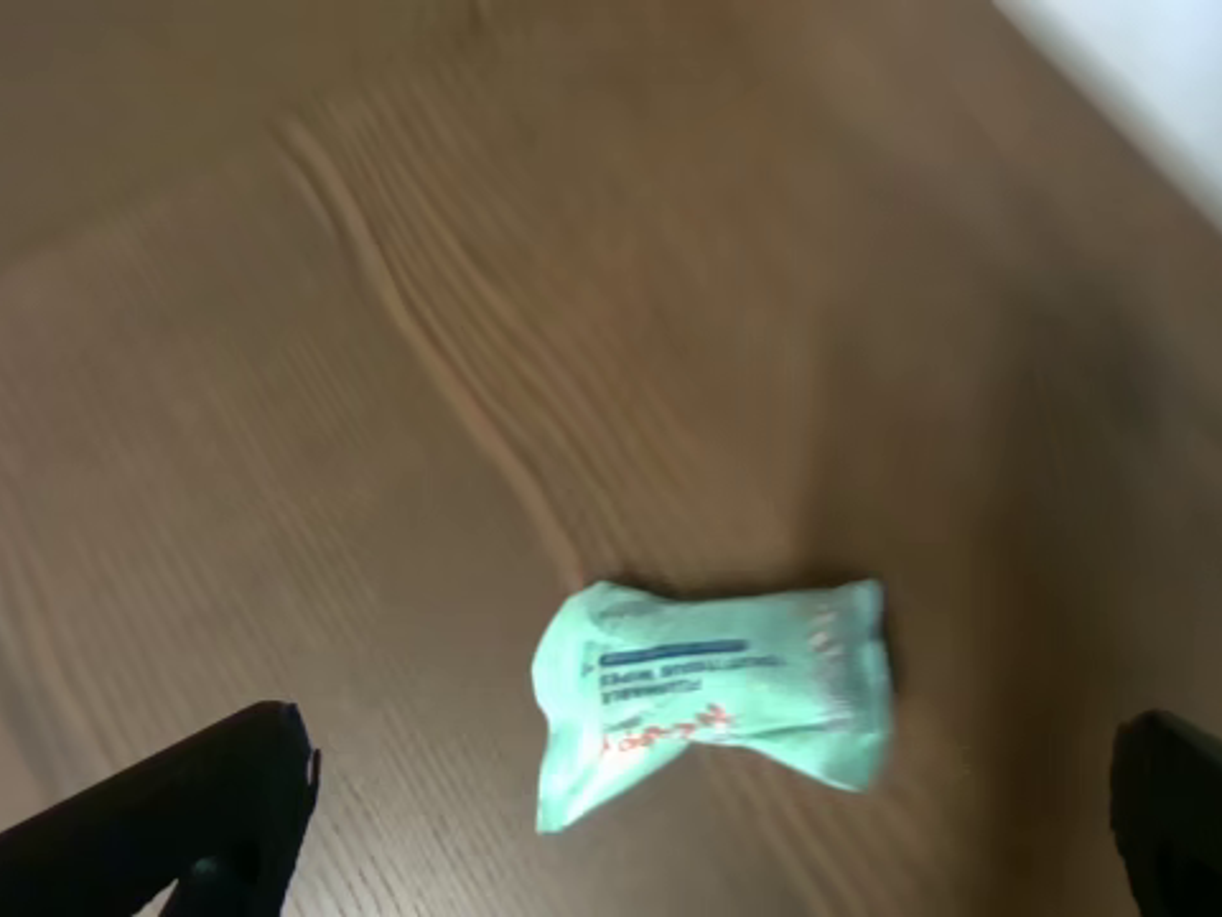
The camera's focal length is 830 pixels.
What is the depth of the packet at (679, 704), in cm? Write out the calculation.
Actual size ≈ 11.7 cm
Opposite edges: (544, 709), (890, 697)
Apparent size = √((890 − 544)² + (709 − 697)²) = 346 px
Distance from the camera = focal length × actual size ÷ apparent size = 830 × 11.7 ÷ 346 = 28.1 cm
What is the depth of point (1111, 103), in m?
0.398
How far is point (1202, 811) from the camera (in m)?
0.078
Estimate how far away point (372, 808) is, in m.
0.290
